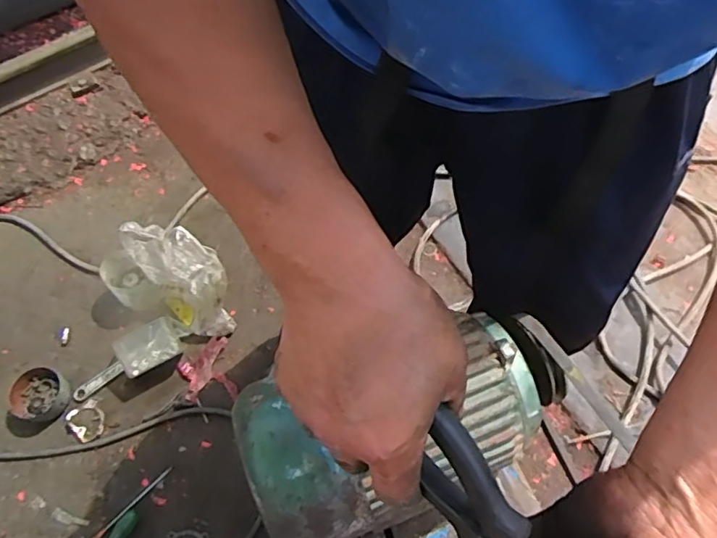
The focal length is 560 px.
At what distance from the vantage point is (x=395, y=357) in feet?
0.805

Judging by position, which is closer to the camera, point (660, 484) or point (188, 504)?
point (660, 484)

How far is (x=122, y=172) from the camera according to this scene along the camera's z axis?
1.524m

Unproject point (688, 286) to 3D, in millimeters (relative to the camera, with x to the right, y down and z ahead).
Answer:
(724, 39, 1233)

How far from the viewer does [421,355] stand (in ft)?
0.816

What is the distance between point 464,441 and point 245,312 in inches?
40.21

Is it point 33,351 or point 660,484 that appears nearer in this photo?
point 660,484

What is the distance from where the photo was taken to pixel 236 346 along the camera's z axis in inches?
48.87

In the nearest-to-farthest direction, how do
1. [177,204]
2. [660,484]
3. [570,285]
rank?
[660,484] < [570,285] < [177,204]

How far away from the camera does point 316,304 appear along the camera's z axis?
9.75 inches

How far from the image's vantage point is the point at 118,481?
1.142 metres

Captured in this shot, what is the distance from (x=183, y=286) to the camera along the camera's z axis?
123.6 centimetres

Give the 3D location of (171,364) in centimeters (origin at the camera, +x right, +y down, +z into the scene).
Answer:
(-41.5, 21.1, 124.5)

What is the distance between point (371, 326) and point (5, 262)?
151.6cm

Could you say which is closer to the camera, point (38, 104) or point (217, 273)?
point (217, 273)

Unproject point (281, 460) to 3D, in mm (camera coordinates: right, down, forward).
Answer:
(-67, 166, 486)

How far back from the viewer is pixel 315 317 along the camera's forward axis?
0.251 meters

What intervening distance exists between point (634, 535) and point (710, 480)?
46 millimetres

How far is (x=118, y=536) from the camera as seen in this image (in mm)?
1072

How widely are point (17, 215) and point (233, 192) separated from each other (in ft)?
5.020

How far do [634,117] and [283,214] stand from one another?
1.088 ft

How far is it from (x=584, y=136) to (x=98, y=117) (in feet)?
4.656

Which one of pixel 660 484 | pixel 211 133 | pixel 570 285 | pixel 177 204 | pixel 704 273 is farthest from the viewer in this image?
pixel 177 204
